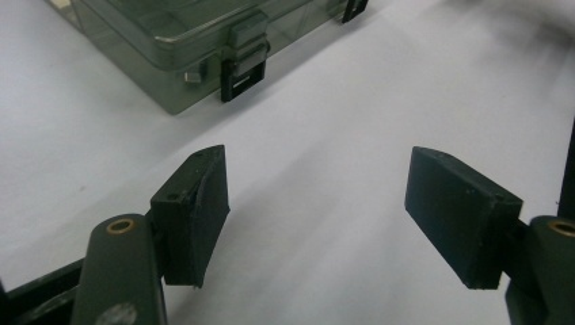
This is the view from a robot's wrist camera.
What's the depth of the spot at pixel (331, 41) in this frame?
A) 6 cm
B) 37 cm
C) 11 cm
D) 20 cm

D)

Length of the straight line joining the spot at pixel (190, 310) and the spot at pixel (331, 41)?
A) 10 cm
B) 18 cm

B)

Say how far the spot at pixel (510, 54) is from the spot at pixel (152, 23).
A) 197 cm
B) 103 cm
C) 54 cm
D) 28 cm

D)

Give me the depth of the spot at pixel (117, 64).
A) 54 cm
B) 27 cm
C) 7 cm
D) 14 cm

D)

Need depth of the spot at pixel (510, 54) from the camera.
A) 17 cm
B) 25 cm

B)

